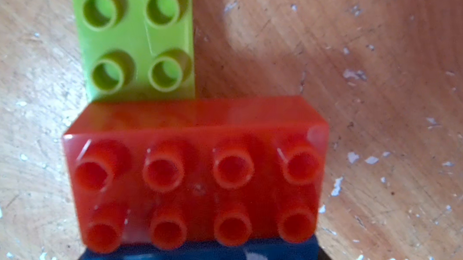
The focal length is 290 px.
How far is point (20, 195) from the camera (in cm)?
11.7
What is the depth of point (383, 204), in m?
0.13
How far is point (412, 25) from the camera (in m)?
0.10
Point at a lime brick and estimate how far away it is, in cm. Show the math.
Pixel: (133, 14)
Opposite edges: (79, 40), (193, 36)
Size in the image = sqrt((193 - 79)^2 + (40 - 36)^2) = 114 px
Actual size: about 3.1 cm
Distance from the camera = focal length * actual size / size in the image = 290 * 3.1 / 114 = 7.9 cm
